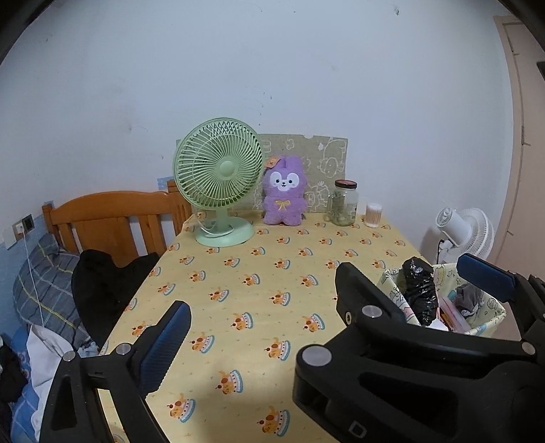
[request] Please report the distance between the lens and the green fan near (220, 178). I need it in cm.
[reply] about 46.8 centimeters
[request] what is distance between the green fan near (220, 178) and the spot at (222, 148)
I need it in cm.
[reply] about 6.6 centimeters
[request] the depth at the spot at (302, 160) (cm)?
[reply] about 74.1 centimeters
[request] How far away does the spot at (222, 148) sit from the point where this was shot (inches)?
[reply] about 18.0 inches
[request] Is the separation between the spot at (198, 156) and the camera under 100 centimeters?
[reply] yes
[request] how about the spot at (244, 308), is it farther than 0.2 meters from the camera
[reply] yes
